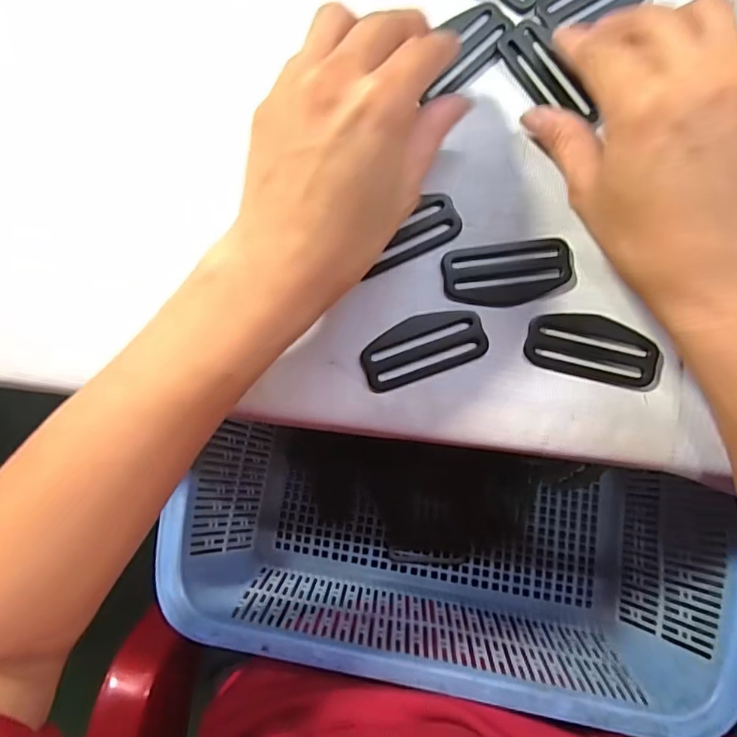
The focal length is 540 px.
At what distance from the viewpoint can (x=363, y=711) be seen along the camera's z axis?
0.32m

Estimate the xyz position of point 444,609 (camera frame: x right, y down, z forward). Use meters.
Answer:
(0.054, 0.174, 0.406)

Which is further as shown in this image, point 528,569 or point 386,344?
point 528,569

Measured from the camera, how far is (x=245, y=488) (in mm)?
416

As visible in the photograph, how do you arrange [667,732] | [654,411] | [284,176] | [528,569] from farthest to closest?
[528,569]
[667,732]
[654,411]
[284,176]

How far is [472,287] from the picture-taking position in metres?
0.26

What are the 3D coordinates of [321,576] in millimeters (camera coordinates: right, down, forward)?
(-37, 160, 428)

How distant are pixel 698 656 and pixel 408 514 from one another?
0.659 feet

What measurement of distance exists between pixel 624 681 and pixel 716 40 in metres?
0.35

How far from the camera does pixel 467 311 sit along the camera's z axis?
0.851 ft

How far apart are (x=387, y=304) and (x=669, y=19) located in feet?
0.52

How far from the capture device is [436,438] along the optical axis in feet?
0.87

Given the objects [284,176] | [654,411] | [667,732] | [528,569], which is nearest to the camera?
[284,176]

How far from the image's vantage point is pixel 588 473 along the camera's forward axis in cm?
43.9

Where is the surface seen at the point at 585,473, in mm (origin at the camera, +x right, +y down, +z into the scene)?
(170, 83, 440)

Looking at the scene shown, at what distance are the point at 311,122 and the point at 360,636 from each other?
306mm

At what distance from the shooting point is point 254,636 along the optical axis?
1.112 feet

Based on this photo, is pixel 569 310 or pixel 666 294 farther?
pixel 569 310

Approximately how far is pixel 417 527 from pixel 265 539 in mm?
121

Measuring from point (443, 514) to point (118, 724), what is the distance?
0.916 feet

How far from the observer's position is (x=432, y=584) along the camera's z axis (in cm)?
43.0

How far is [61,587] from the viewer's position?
0.665ft

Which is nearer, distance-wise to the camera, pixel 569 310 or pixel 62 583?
pixel 62 583
